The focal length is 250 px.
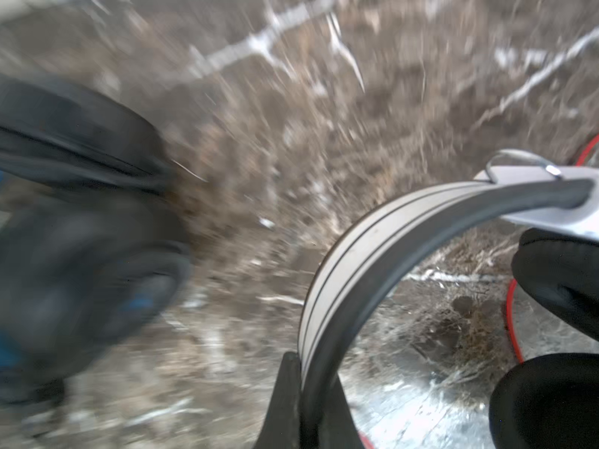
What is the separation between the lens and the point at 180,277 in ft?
0.56

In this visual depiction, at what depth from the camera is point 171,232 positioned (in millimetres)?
152

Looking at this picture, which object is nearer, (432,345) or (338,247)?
(338,247)

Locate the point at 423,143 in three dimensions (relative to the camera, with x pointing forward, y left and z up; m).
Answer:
(0.209, -0.105, 0.064)

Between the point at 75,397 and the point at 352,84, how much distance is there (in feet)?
1.05

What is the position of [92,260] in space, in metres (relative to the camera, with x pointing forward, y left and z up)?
(0.118, 0.095, -0.015)

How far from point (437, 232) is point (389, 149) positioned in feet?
0.54

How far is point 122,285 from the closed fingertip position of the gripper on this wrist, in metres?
0.10

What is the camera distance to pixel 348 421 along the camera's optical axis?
2.63 inches

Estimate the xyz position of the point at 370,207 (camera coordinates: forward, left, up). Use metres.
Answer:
(0.204, -0.058, 0.013)

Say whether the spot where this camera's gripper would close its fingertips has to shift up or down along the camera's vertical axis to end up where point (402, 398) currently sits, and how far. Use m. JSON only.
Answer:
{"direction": "down", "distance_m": 0.073}

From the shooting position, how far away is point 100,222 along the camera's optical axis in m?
0.12

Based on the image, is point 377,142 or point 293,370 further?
point 377,142

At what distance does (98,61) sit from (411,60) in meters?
0.27

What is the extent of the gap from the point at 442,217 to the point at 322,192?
144mm

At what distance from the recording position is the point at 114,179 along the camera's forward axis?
0.13 m

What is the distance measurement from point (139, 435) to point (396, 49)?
358 millimetres

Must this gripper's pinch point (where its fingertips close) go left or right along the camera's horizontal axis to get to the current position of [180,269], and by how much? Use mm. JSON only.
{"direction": "left", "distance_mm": 79}

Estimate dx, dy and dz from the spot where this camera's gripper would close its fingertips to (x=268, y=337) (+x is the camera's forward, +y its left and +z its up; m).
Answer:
(0.102, 0.026, -0.031)

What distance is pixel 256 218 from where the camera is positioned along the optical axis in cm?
20.6

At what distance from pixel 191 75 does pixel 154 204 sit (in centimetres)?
13.3

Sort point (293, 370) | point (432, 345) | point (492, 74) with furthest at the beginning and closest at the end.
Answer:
point (492, 74) → point (432, 345) → point (293, 370)

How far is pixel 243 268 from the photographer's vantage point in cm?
20.2

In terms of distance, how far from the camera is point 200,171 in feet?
0.69

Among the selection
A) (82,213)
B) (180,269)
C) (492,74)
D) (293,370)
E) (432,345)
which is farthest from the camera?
(492,74)

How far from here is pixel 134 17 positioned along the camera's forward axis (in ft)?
0.74

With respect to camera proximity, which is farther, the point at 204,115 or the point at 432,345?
the point at 204,115
